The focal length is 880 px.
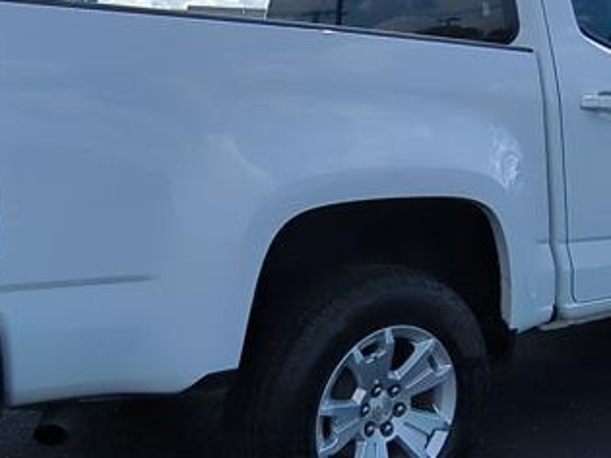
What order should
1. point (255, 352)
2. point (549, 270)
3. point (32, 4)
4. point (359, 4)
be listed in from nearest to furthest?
point (32, 4)
point (255, 352)
point (549, 270)
point (359, 4)

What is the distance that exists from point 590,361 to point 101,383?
3.13 metres

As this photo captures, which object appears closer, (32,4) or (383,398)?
(32,4)

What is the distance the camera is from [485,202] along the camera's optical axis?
281 centimetres

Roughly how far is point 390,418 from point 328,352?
1.35ft

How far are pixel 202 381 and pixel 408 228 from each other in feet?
3.18

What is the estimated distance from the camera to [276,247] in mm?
2630

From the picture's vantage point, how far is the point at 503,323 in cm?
305

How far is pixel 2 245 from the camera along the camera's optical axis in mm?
2061

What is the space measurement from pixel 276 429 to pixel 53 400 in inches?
24.7

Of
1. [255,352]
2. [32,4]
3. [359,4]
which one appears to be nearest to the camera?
[32,4]

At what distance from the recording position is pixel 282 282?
2.76 meters

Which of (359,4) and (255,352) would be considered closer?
(255,352)

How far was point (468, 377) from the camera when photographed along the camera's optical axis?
9.53 feet

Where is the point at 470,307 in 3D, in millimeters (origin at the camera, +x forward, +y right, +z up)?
(3160, 601, -286)

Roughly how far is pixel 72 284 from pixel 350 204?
2.79ft

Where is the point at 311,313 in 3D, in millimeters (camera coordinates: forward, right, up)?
(2573, 19, -248)

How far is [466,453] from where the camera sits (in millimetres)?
2986

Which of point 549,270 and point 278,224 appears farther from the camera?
point 549,270

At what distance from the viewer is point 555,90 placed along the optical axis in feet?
9.79

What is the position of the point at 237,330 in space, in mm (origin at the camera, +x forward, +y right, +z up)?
(2382, -181, -276)

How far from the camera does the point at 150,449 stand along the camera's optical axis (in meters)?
3.58

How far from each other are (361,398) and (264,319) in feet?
1.33
